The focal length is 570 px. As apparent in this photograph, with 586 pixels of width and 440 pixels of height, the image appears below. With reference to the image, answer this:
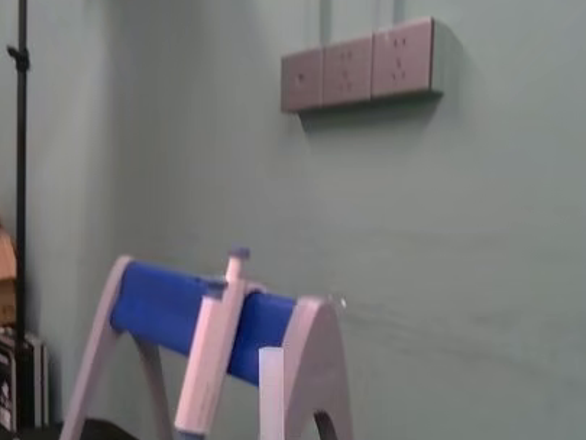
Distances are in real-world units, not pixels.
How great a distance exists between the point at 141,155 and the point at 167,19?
293mm

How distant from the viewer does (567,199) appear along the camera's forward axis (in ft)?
2.13

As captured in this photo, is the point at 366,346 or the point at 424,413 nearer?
the point at 424,413

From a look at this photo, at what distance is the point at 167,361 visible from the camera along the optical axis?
1194 millimetres

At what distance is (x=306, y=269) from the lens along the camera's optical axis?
91.3cm

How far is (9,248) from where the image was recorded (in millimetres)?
1676

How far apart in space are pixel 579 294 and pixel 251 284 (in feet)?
1.27

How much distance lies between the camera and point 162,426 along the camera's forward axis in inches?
25.71

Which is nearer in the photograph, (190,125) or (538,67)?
(538,67)

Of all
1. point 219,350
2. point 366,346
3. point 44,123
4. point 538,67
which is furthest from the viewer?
point 44,123

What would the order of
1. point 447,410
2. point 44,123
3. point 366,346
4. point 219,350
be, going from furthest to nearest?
point 44,123, point 366,346, point 447,410, point 219,350

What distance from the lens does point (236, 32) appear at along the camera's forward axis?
1.04 metres

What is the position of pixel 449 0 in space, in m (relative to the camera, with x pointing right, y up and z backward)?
(0.194, 0.274, -0.753)

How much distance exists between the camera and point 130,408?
52.54 inches

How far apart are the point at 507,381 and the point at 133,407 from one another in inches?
37.12

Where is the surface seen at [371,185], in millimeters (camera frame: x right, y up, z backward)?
(109, 47, -828)

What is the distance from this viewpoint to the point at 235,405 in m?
1.02

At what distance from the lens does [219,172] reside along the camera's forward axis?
1070 mm

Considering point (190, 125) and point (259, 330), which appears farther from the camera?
point (190, 125)

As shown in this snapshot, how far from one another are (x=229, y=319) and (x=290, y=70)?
0.55m

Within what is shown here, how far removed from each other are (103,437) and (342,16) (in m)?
0.70

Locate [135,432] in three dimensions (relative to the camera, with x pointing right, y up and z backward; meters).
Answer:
(-0.380, -0.512, -1.314)

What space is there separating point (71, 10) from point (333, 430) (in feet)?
4.82
